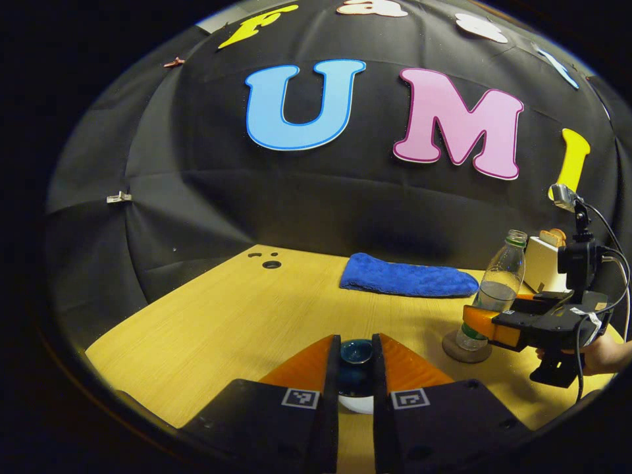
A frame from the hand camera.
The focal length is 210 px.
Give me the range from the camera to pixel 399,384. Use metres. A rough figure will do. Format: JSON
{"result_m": 0.07}

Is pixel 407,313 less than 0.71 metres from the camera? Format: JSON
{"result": true}

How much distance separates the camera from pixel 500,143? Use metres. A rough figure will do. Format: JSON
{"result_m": 0.31}

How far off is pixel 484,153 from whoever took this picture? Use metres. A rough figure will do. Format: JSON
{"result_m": 0.34}

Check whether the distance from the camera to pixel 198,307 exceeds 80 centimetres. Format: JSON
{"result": false}

